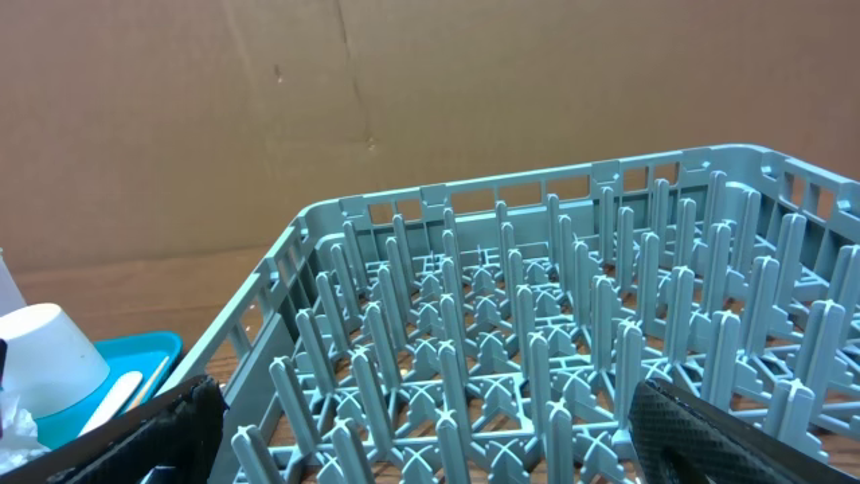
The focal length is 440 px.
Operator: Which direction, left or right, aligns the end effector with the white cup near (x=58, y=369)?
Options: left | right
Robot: left
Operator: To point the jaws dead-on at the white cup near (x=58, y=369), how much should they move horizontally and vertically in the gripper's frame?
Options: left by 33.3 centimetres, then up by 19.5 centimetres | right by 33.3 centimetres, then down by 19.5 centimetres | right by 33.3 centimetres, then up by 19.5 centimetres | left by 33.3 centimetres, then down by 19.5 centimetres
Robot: left by 33.3 centimetres, then down by 19.5 centimetres
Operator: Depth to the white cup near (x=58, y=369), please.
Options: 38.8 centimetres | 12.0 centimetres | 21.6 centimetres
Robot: 38.8 centimetres
